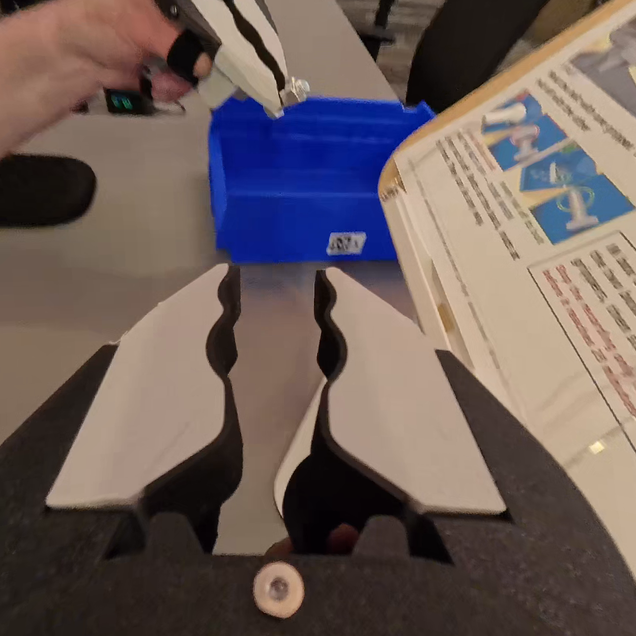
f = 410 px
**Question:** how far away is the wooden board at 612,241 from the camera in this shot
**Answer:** About 0.204 metres from the camera.

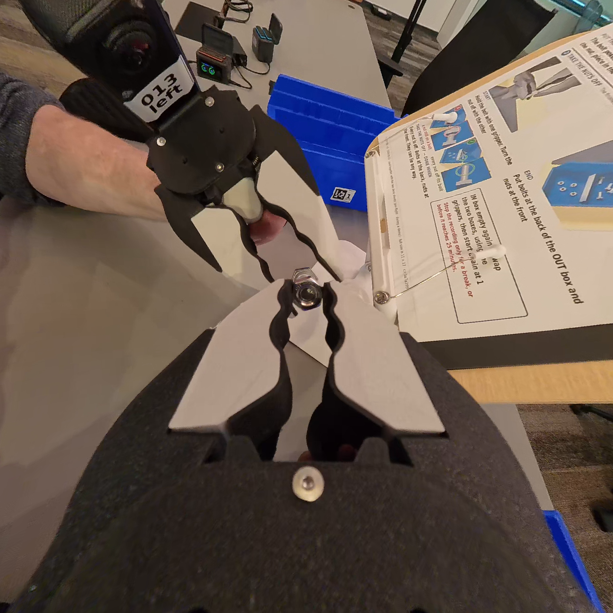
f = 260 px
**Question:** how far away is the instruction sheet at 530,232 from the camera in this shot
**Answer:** About 0.189 metres from the camera.

